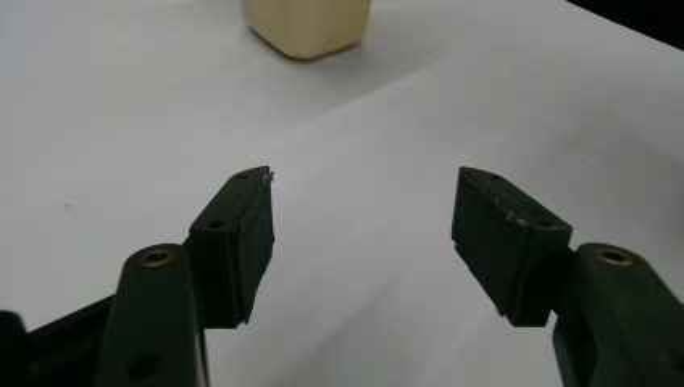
Q1. Of pixel (589, 134) and pixel (33, 65), which sits deeper in the scene?
A1. I'd go with pixel (589, 134).

Q2. Please report the distance between the lens and pixel (407, 324). Measure in centimeters.
A2. 15.4 centimetres from the camera.

Q3. Find the depth of pixel (386, 207). Measure in centimeters.
A3. Approximately 19.4 centimetres.

